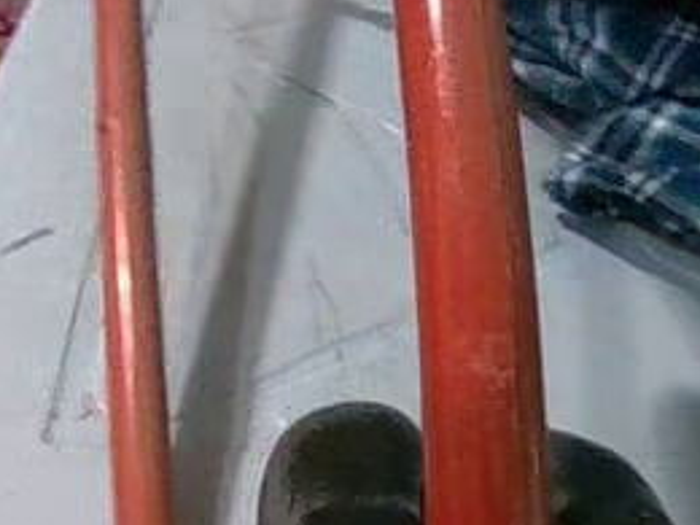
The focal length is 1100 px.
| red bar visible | Yes |
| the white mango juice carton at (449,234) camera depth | No white mango juice carton in view |
